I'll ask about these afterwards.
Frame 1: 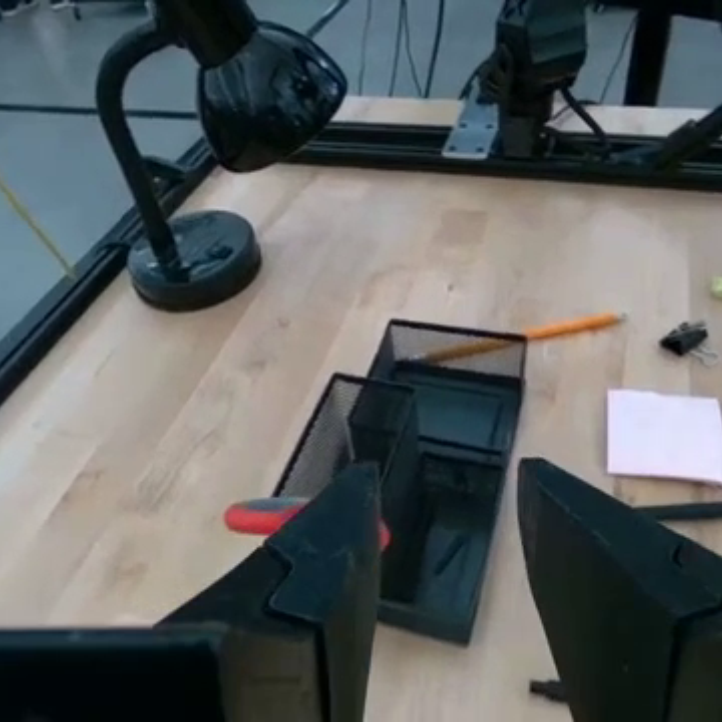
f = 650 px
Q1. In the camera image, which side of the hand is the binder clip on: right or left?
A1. right

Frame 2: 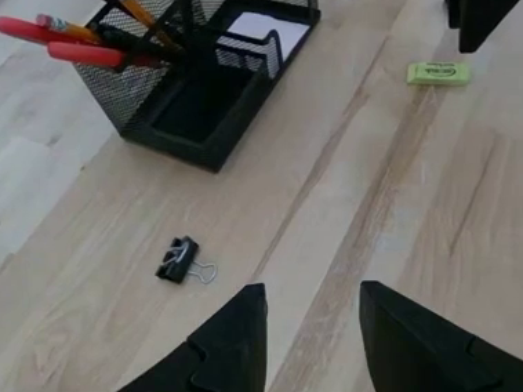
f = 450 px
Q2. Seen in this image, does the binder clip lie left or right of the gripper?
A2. left

